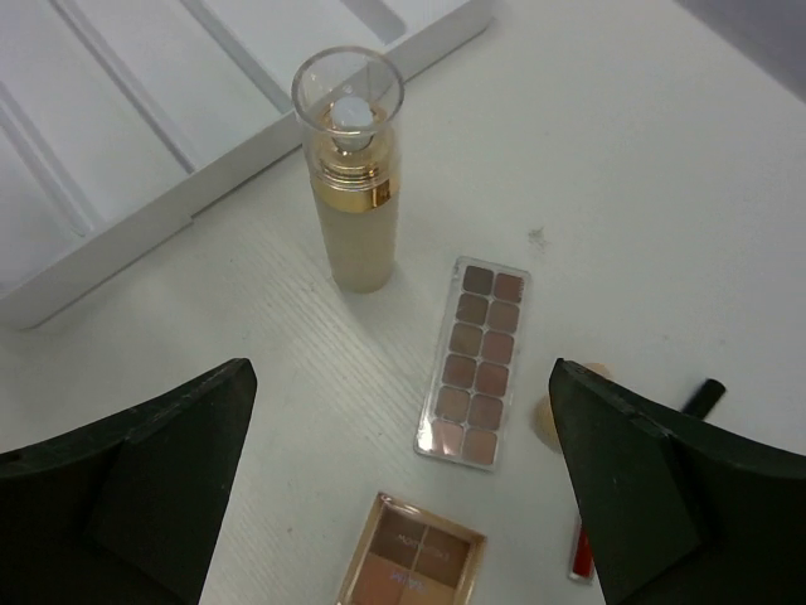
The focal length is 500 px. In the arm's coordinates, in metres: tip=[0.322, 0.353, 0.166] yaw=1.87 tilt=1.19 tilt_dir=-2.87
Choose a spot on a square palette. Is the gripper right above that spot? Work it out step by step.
Square palette: pixel (469, 397)
Going straight down, the gripper lands at: (386, 422)
Offset right in the picture ≈ 0.051 m
Offset up in the picture ≈ 0.015 m
Picture right, in the arm's axes = (cos(yaw), sin(yaw)) = (cos(1.87), sin(1.87)) = (-0.295, 0.956)
Picture up, in the arm's axes = (-sin(yaw), cos(yaw)) = (-0.956, -0.295)
Move = offset right × picture right + offset up × picture up = 0.051 × (-0.295, 0.956) + 0.015 × (-0.956, -0.295) = (-0.029, 0.044) m
Goal = tip + move = (0.322, 0.353) + (-0.029, 0.044) = (0.293, 0.397) m
Length of the move = √((-0.029)² + 0.044²) = 0.053 m
Lined up (within 0.02 m)? 0.053 ≥ 0.02, so no
